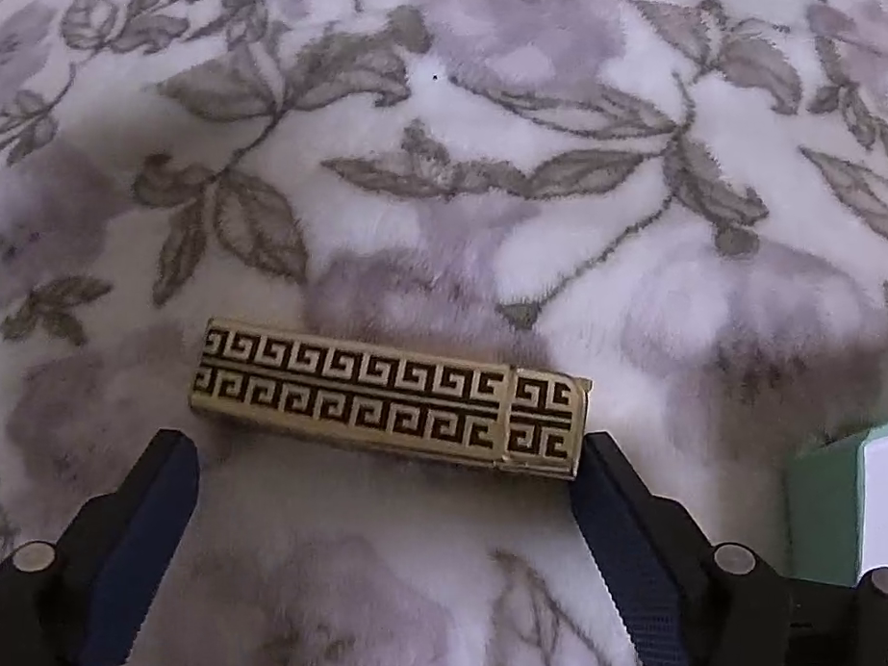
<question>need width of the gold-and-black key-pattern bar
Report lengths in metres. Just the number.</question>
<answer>0.020</answer>
